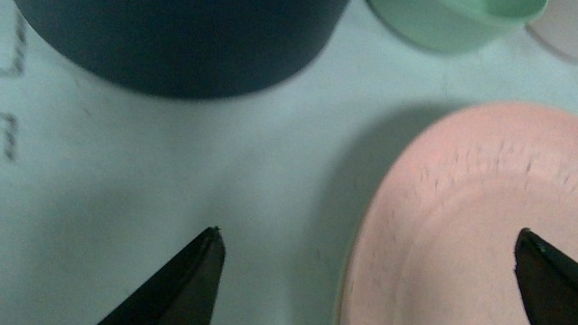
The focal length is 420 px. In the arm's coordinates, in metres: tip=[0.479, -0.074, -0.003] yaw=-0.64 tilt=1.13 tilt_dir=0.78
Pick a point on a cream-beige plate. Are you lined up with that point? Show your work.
Cream-beige plate: at (432, 317)
Spot straight below the gripper: (284, 296)
Error right in the picture ~ 0.060 m
Error up in the picture ~ -0.004 m
Picture right, in the arm's axes = (cos(yaw), sin(yaw)) = (cos(-0.64), sin(-0.64)) = (0.802, -0.597)
Picture up, in the arm's axes = (-sin(yaw), cos(yaw)) = (0.597, 0.802)
Move = error right * picture right + error up * picture up = 0.060 * (0.802, -0.597) + (-0.004) * (0.597, 0.802) = (0.046, -0.039) m
Goal = tip + move = (0.479, -0.074) + (0.046, -0.039) = (0.525, -0.113) m
Distance to move = sqrt(0.046**2 + (-0.039)**2) = 0.060 m
Lined up (within 0.02 m)? 0.060 >= 0.02, so no
